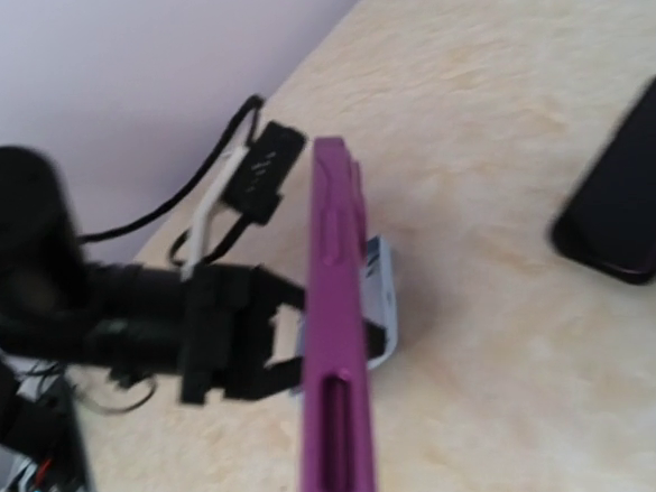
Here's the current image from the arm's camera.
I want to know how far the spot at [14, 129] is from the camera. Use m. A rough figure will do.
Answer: I'd estimate 0.67 meters.
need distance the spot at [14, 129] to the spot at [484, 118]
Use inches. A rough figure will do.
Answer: It comes to 23 inches.
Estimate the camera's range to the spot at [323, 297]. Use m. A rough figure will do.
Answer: About 0.08 meters.
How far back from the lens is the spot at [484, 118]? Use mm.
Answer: Depth: 454 millimeters.
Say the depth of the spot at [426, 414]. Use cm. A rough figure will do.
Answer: Depth: 33 centimeters.
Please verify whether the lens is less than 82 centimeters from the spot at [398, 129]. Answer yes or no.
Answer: Yes
